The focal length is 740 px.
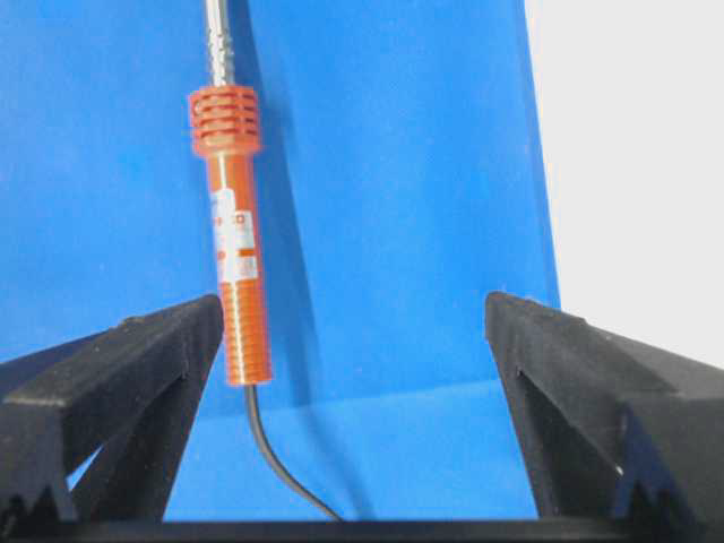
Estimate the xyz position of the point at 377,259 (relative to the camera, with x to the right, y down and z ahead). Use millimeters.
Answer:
(8, -9, 286)

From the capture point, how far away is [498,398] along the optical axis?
0.955 feet

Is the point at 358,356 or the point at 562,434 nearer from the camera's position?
the point at 562,434

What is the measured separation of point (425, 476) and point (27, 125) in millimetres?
203

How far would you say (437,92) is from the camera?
28.5cm

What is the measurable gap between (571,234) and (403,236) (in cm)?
6.7

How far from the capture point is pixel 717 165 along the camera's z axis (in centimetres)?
29.4

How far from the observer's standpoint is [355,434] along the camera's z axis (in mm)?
288

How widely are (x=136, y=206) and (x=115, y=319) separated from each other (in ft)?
0.143

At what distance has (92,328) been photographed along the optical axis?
0.918 feet

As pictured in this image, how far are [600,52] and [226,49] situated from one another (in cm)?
14.5

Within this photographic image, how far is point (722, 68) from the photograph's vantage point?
0.293m

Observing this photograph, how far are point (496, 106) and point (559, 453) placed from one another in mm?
190

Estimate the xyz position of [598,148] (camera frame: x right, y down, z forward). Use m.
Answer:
(0.096, -0.053, 0.291)

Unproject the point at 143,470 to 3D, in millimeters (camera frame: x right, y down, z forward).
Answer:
(-36, 32, 124)

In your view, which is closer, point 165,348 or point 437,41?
point 165,348

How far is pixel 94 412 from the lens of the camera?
0.094 metres

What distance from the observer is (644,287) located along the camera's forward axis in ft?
0.964

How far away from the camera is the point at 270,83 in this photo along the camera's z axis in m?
0.280

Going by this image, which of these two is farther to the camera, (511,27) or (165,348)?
(511,27)

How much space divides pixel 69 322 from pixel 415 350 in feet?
0.436
